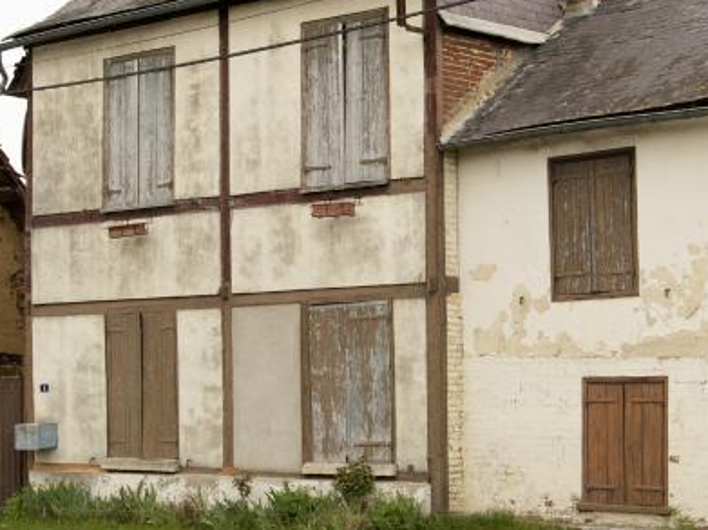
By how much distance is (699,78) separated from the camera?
16.4m

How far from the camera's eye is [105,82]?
21734mm

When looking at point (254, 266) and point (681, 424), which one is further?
point (254, 266)

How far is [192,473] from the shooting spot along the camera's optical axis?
20409 millimetres

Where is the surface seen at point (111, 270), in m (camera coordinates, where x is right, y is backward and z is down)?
(-3.20, -21.50, 0.07)

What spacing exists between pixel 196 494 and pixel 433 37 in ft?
21.0

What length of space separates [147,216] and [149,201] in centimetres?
19

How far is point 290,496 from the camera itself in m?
18.6

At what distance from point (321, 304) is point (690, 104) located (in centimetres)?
540

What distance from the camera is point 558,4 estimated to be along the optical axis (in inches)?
801

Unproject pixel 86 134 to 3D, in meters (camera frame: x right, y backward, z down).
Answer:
(-3.62, -21.99, -1.77)

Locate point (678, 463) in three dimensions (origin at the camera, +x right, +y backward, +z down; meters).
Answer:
(3.29, -16.30, 2.02)

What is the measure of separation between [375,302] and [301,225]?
1.46 metres

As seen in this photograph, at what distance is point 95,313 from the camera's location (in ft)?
71.0

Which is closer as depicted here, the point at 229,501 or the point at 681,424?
the point at 681,424

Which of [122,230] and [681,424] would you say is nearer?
[681,424]

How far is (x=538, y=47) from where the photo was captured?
64.8 feet

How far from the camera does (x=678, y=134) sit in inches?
649

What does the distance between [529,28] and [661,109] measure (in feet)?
12.7

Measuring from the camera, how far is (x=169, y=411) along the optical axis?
20771mm

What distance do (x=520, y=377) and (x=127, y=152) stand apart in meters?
6.67
